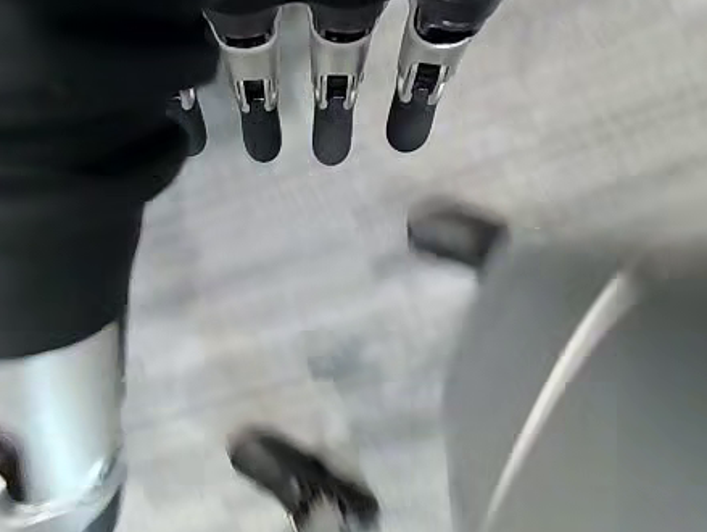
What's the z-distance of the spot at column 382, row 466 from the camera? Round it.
0.56 m

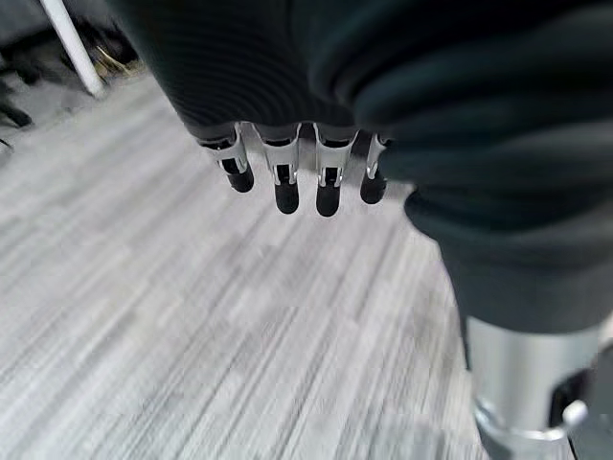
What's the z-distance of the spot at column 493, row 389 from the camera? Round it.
0.07 m

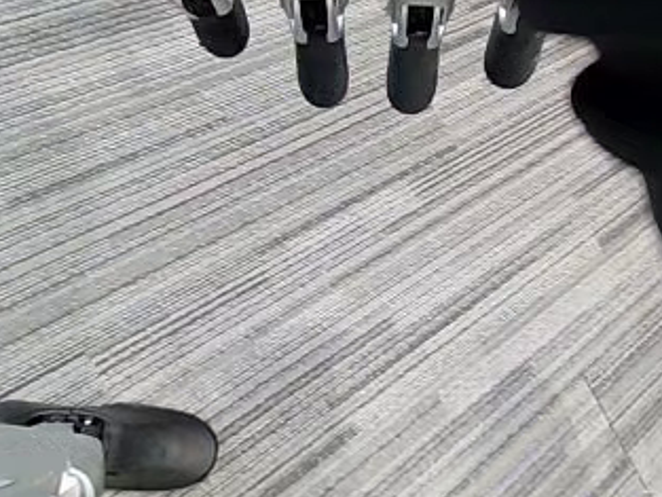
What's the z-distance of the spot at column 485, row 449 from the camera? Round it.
0.65 m

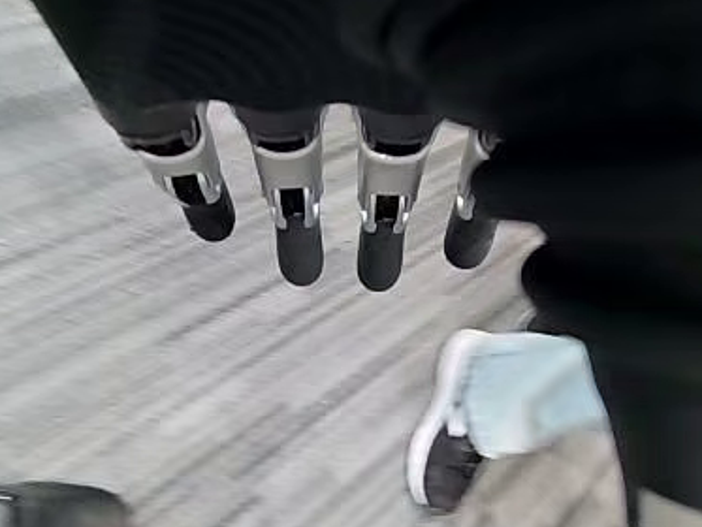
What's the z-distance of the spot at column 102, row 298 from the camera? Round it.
0.56 m

